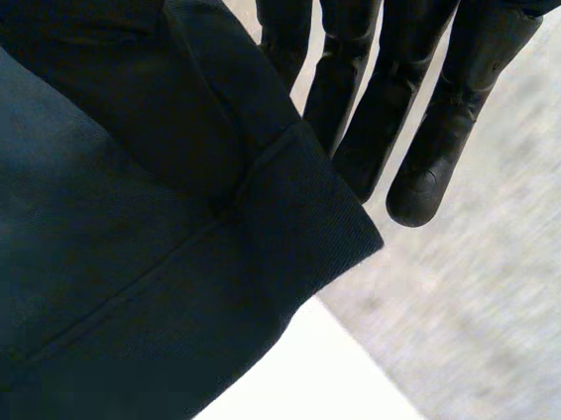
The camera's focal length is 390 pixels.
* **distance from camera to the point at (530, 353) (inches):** 21
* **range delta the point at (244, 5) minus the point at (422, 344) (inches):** 6
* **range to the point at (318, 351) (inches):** 22
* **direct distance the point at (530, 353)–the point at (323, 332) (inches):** 12
